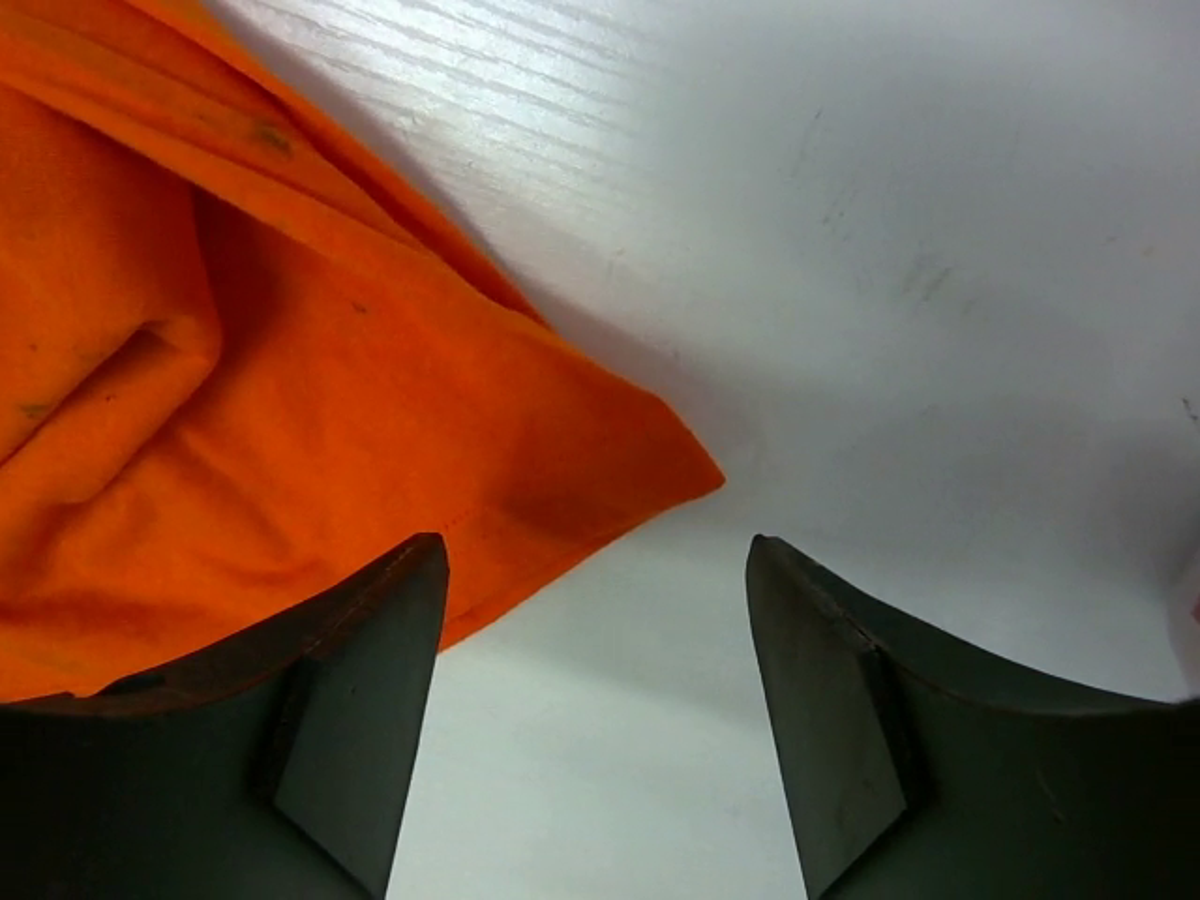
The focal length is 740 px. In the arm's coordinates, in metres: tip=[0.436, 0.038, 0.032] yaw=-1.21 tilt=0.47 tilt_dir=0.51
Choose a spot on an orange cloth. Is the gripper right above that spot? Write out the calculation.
Orange cloth: at (269, 374)
Spot straight below the gripper: (601, 504)
Gap right in the image ≈ -0.073 m
Gap up in the image ≈ 0.030 m
Image right, in the arm's axes = (cos(yaw), sin(yaw)) = (cos(-1.21), sin(-1.21)) = (0.353, -0.936)
Image up, in the arm's axes = (-sin(yaw), cos(yaw)) = (0.936, 0.353)
Move = gap right × image right + gap up × image up = -0.073 × (0.353, -0.936) + 0.030 × (0.936, 0.353) = (0.002, 0.079) m
Target = tip + move = (0.436, 0.038) + (0.002, 0.079) = (0.438, 0.117) m
Distance to move = √(0.002² + 0.079²) = 0.079 m
Lined up (within 0.02 m)? 0.079 ≥ 0.02, so no
